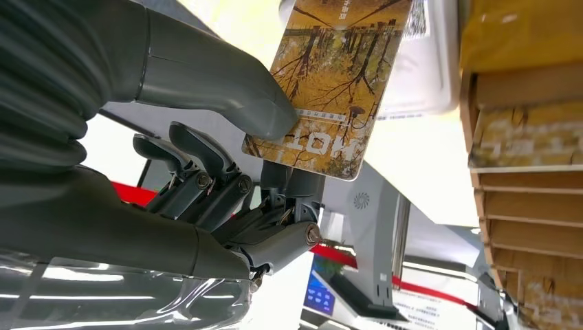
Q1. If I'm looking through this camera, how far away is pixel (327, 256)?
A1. Approx. 1358 mm.

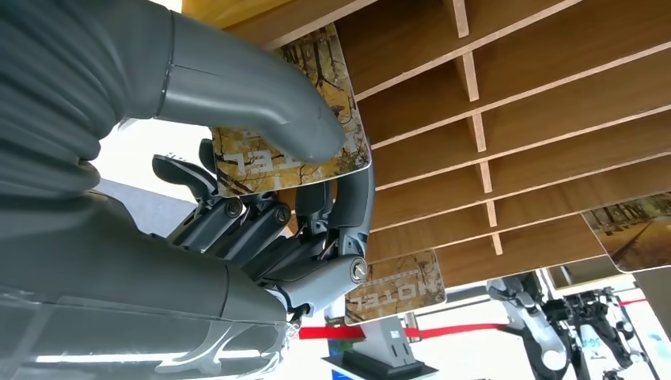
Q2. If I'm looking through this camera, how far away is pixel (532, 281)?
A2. Approx. 1864 mm.

